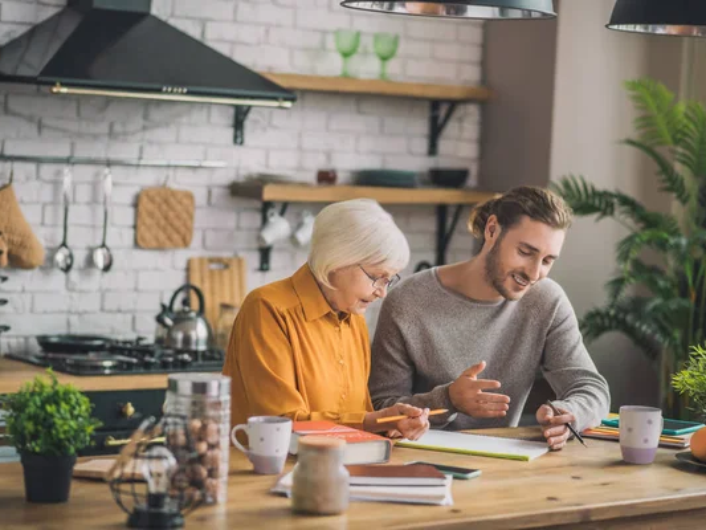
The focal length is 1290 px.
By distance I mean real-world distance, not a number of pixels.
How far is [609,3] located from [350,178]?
4.27 feet

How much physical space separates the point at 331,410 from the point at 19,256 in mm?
1964

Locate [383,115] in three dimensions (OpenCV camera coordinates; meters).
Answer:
(0.13, -0.63, 5.47)

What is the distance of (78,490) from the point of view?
2.37 meters

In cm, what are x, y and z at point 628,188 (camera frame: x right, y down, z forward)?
(118, -33, 554)

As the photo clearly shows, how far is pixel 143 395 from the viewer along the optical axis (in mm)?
4325

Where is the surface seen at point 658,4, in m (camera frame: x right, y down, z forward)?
(0.70, -0.60, 2.96)

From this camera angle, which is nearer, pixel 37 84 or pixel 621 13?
pixel 621 13

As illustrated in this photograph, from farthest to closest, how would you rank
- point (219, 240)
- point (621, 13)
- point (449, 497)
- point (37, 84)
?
point (219, 240)
point (37, 84)
point (621, 13)
point (449, 497)

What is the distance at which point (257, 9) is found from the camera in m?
5.12

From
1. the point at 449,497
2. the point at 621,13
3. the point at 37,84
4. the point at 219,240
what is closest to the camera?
the point at 449,497

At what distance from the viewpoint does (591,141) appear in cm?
541

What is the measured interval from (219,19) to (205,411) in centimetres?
304

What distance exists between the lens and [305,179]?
5.29m

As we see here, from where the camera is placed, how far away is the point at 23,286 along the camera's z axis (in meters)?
4.74

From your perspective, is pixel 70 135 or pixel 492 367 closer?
pixel 492 367

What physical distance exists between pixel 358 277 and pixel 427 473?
701 millimetres

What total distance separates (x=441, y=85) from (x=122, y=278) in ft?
5.10

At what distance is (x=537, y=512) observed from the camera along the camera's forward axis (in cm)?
236

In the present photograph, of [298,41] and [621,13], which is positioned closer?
[621,13]

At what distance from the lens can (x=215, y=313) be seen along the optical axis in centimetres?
508

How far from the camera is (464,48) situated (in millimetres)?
5636

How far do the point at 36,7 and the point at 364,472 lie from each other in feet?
9.33
